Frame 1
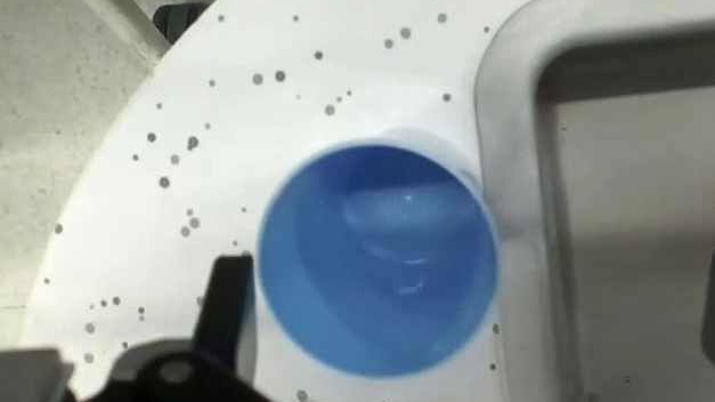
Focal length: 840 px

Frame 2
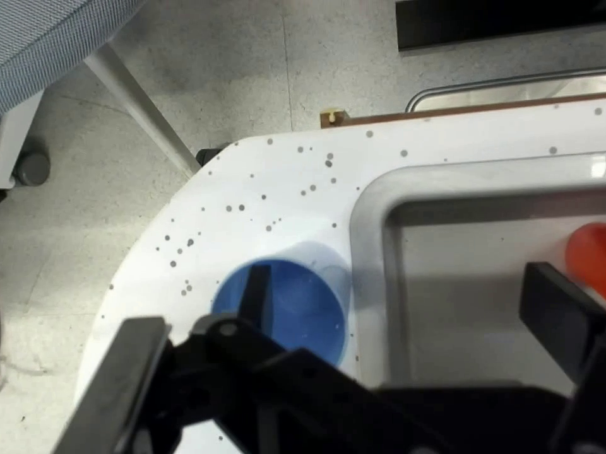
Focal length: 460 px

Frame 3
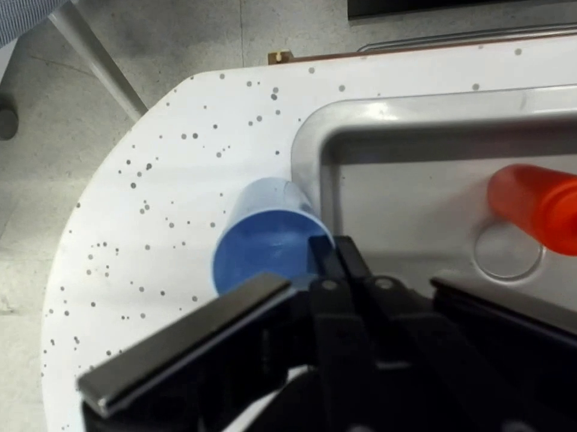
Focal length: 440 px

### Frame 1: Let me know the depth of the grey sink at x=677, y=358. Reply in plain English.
About 11.3 inches.

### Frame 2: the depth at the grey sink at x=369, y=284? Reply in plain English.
Roughly 8.5 inches from the viewpoint.

